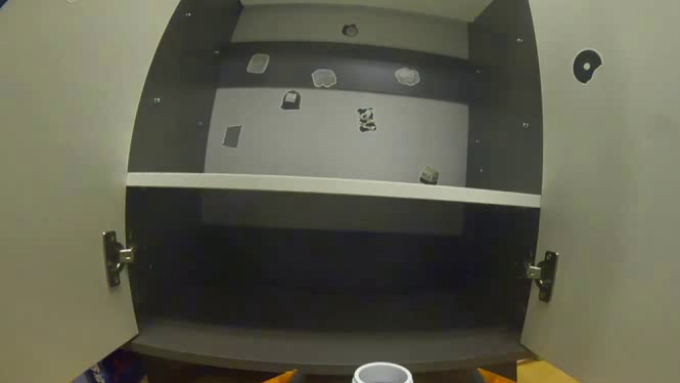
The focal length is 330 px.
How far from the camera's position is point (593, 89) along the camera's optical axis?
0.763 ft

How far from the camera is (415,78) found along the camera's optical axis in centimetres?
60.1

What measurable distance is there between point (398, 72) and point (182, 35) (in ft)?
1.322

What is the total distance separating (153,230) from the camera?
0.373m

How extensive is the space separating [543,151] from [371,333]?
0.315 m

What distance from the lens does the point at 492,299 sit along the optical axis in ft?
1.324

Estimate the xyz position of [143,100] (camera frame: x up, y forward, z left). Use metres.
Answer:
(0.133, 0.341, 0.247)

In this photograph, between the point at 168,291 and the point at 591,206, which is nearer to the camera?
the point at 591,206

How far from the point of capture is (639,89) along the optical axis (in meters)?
0.172

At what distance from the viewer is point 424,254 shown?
1.820 ft

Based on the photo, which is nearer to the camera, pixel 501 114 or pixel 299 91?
pixel 501 114

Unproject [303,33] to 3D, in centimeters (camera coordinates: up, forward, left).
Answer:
(36.9, 60.0, 8.7)

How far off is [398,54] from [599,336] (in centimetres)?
62.3

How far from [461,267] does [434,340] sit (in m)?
0.235

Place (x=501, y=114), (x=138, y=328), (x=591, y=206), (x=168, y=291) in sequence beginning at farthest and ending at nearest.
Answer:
(x=501, y=114), (x=168, y=291), (x=138, y=328), (x=591, y=206)

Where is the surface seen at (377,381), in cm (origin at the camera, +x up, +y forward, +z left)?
(-12.9, 16.5, -1.9)

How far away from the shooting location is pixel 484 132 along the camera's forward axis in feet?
1.722

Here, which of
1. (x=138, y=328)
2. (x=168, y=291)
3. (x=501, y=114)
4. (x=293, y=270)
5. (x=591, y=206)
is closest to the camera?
(x=591, y=206)

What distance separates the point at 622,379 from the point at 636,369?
0.018m

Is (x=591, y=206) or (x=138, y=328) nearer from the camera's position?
(x=591, y=206)

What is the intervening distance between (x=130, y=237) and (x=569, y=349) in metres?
0.472

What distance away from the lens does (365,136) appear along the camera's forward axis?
0.594 m

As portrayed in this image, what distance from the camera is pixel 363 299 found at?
47.4cm
